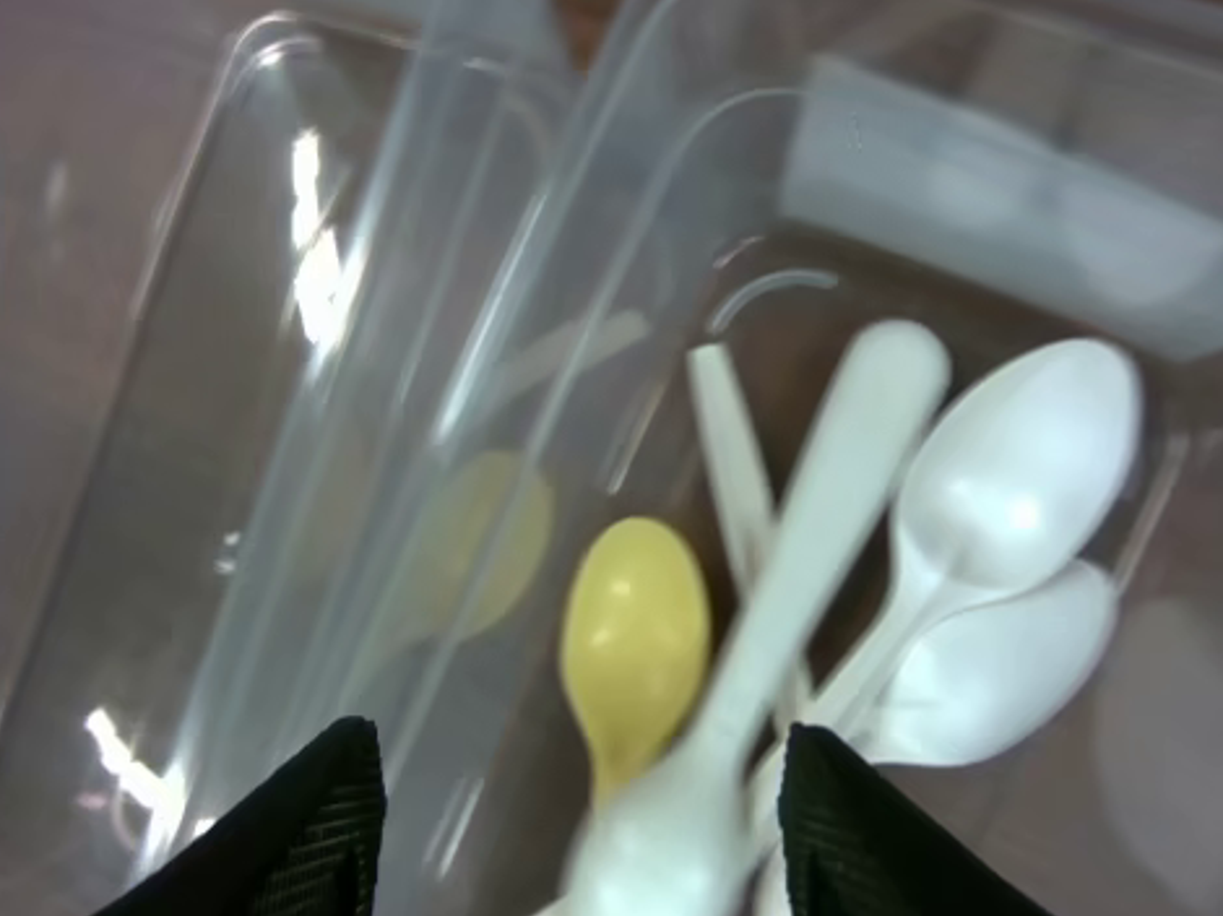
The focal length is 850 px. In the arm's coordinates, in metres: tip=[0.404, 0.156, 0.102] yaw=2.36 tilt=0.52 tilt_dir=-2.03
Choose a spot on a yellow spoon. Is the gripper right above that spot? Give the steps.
Yellow spoon: pixel (636, 612)
Going straight down, the gripper lands at: (657, 634)
Offset right in the picture ≈ -0.005 m
Offset up in the picture ≈ 0.005 m
Picture right, in the arm's axes = (cos(yaw), sin(yaw)) = (cos(2.36), sin(2.36)) = (-0.710, 0.704)
Picture up, in the arm's axes = (-sin(yaw), cos(yaw)) = (-0.704, -0.710)
Move = offset right × picture right + offset up × picture up = -0.005 × (-0.710, 0.704) + 0.005 × (-0.704, -0.710) = (0.000, -0.007) m
New position = tip + move = (0.404, 0.156) + (0.000, -0.007) = (0.404, 0.149) m
Distance to move = √(0.000² + (-0.007)²) = 0.007 m
Lined up (within 0.02 m)? 0.007 < 0.02, so yes
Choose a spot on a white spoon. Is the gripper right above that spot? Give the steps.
White spoon: pixel (659, 867)
Going straight down, the gripper lands at: (657, 634)
Offset right in the picture ≈ 0.001 m
Offset up in the picture ≈ -0.050 m
Picture right, in the arm's axes = (cos(yaw), sin(yaw)) = (cos(2.36), sin(2.36)) = (-0.710, 0.704)
Picture up, in the arm's axes = (-sin(yaw), cos(yaw)) = (-0.704, -0.710)
Move = offset right × picture right + offset up × picture up = 0.001 × (-0.710, 0.704) + (-0.050) × (-0.704, -0.710) = (0.034, 0.036) m
New position = tip + move = (0.404, 0.156) + (0.034, 0.036) = (0.438, 0.192) m
Distance to move = √(0.034² + 0.036²) = 0.050 m
Lined up (within 0.02 m)? 0.050 ≥ 0.02, so no
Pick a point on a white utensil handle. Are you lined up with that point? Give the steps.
White utensil handle: pixel (886, 391)
Going straight down, the gripper lands at: (657, 634)
Offset right in the picture ≈ 0.050 m
Offset up in the picture ≈ 0.056 m
Picture right, in the arm's axes = (cos(yaw), sin(yaw)) = (cos(2.36), sin(2.36)) = (-0.710, 0.704)
Picture up, in the arm's axes = (-sin(yaw), cos(yaw)) = (-0.704, -0.710)
Move = offset right × picture right + offset up × picture up = 0.050 × (-0.710, 0.704) + 0.056 × (-0.704, -0.710) = (-0.075, -0.005) m
New position = tip + move = (0.404, 0.156) + (-0.075, -0.005) = (0.329, 0.151) m
Distance to move = √((-0.075)² + (-0.005)²) = 0.075 m
Lined up (within 0.02 m)? 0.075 ≥ 0.02, so no
